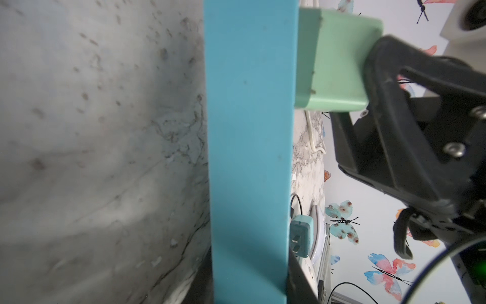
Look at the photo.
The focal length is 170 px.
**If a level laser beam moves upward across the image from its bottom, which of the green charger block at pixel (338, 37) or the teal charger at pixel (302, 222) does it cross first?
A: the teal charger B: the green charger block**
A

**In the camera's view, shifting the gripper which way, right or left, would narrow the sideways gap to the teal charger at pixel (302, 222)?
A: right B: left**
A

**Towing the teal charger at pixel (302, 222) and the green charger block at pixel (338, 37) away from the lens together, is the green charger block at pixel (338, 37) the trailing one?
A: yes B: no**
A

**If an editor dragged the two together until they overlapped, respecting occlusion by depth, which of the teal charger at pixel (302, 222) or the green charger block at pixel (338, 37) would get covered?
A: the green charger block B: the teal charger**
B

